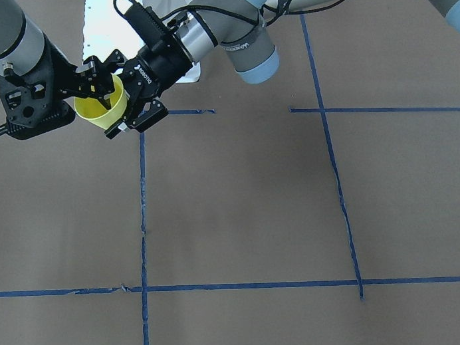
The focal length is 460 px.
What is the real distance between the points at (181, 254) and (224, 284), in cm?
9.8
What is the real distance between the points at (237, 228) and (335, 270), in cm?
20.0
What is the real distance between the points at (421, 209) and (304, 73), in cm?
40.4
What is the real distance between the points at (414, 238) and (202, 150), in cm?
45.6
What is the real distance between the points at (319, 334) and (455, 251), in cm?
33.2
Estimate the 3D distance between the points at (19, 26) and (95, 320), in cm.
48.9
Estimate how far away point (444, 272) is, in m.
0.878
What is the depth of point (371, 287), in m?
0.853
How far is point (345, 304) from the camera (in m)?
0.841
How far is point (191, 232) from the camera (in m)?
0.888
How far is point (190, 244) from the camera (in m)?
0.876
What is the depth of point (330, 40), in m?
1.118
